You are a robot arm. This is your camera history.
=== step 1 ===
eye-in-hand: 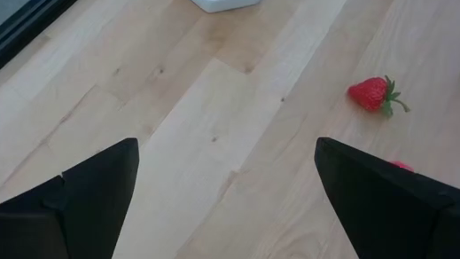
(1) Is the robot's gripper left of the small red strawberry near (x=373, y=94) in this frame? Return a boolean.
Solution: True
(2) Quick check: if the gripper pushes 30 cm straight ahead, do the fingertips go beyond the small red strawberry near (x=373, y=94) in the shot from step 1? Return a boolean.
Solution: True
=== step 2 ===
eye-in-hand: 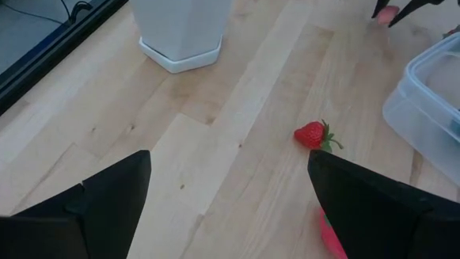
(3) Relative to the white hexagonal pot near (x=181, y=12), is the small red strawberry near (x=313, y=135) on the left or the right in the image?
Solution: Right
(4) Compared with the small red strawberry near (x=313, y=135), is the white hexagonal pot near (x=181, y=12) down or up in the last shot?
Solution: Up
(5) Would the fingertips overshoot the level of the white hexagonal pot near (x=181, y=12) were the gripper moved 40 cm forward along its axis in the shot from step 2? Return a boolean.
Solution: True
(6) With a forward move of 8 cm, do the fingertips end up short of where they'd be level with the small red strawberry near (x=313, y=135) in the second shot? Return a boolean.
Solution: True
